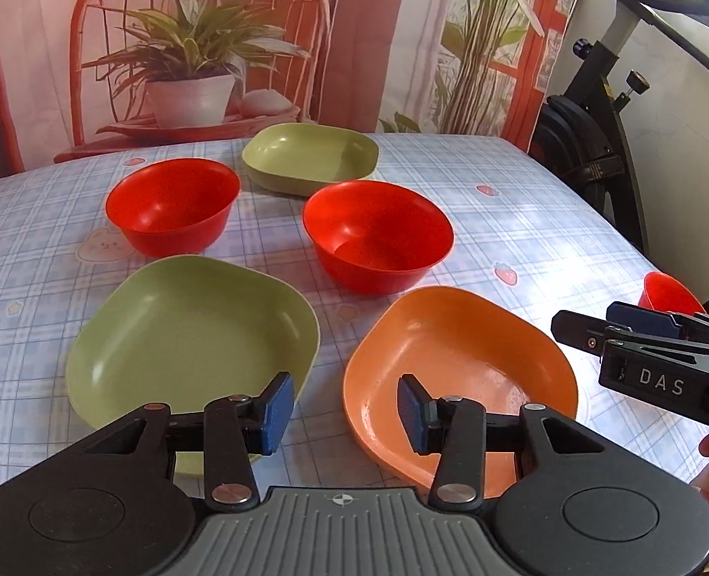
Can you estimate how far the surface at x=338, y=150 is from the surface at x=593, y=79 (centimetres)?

68.1 centimetres.

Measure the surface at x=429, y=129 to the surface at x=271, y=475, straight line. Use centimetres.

68.9 centimetres.

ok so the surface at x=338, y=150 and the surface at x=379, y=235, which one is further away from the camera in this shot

The surface at x=338, y=150.

